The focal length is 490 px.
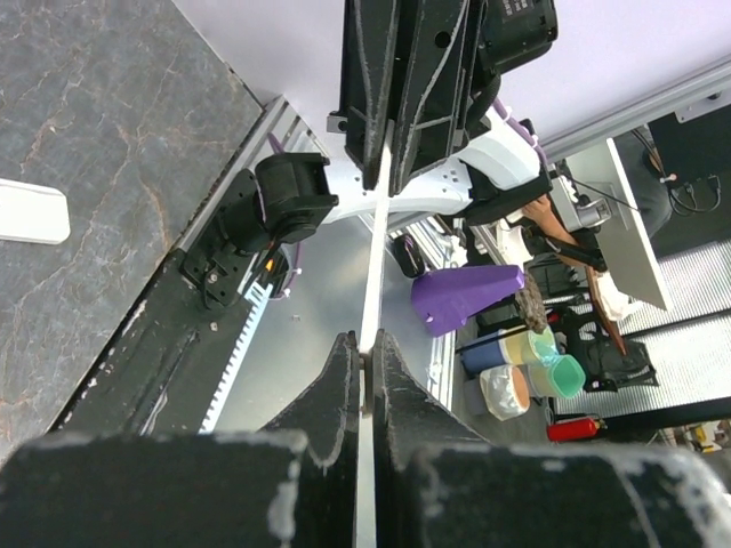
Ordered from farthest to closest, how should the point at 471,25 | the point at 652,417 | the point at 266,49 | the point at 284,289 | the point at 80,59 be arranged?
the point at 652,417 → the point at 266,49 → the point at 284,289 → the point at 80,59 → the point at 471,25

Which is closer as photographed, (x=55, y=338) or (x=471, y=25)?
(x=471, y=25)

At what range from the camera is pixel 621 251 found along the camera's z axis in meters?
0.99

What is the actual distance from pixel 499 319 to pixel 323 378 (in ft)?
8.43

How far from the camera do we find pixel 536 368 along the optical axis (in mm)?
2885

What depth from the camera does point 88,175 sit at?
476mm

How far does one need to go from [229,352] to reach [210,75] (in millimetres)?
388

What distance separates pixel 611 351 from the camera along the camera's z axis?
11.651 ft

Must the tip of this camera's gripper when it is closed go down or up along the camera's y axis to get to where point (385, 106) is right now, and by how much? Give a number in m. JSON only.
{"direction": "up", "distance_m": 0.095}

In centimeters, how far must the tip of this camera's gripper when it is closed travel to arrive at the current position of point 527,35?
26.0

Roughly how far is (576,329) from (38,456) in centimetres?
405.1

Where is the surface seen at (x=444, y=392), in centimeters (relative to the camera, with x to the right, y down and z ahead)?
(15.2, 22.5, 93.4)

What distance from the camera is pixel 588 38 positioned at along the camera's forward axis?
677 mm

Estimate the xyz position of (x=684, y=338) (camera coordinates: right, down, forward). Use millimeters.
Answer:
(2577, 521, 3890)

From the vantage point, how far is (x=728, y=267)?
4175mm

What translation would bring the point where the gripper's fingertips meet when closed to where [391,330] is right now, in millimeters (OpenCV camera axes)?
(44, 77, 697)

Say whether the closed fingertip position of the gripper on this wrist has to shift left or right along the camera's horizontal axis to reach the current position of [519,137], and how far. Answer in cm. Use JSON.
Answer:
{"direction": "right", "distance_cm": 16.3}

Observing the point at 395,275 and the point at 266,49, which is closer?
the point at 266,49

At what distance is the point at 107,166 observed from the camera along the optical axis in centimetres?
49.6

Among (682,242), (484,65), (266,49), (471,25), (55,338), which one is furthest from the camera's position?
(682,242)

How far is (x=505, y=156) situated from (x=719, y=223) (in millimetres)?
5035

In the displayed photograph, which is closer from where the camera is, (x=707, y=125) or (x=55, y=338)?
(x=55, y=338)

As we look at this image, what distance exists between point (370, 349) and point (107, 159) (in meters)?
0.48

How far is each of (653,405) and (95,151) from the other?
4.18 m

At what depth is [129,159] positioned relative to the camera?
0.52 meters

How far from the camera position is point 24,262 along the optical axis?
1.321 feet

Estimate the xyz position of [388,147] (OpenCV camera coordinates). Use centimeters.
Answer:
(1.0, -5.5, 21.4)
